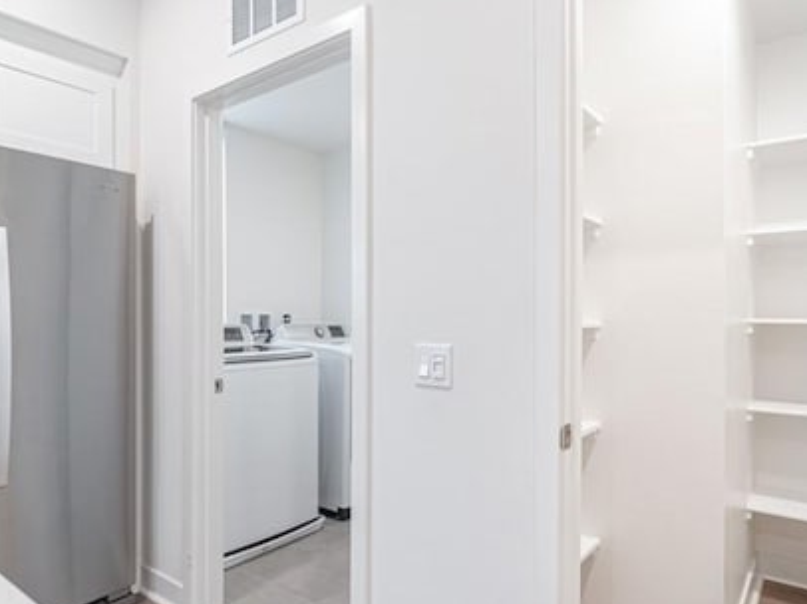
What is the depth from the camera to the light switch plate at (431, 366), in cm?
161.7
